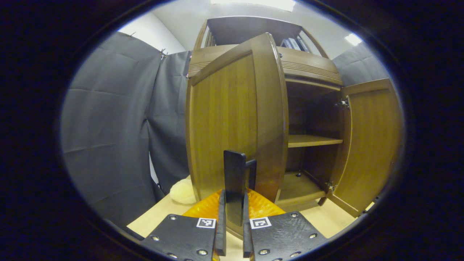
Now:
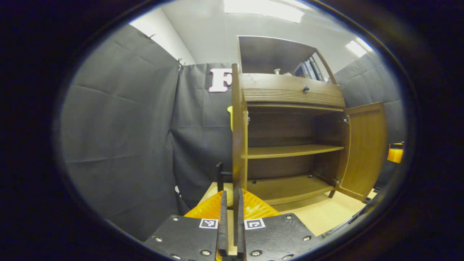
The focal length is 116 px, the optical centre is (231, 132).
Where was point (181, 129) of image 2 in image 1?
[156, 117]
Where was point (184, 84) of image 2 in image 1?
[163, 72]
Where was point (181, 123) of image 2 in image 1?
[157, 111]
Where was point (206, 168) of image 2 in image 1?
[181, 157]
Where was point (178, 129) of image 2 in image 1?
[154, 117]
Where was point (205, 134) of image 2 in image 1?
[180, 122]
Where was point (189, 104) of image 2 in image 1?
[166, 92]
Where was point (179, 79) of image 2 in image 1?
[159, 68]
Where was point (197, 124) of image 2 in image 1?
[172, 112]
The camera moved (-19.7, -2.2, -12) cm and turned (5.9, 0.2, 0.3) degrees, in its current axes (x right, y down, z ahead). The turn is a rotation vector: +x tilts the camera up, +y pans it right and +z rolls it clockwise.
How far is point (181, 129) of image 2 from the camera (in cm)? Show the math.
Match in image 1: (156, 117)
Lens distortion: too large to triangulate
Depth by eye ≈ 101.8 cm
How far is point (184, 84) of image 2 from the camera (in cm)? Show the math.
Match in image 1: (163, 72)
Lens distortion: too large to triangulate
Depth by eye ≈ 107.1 cm
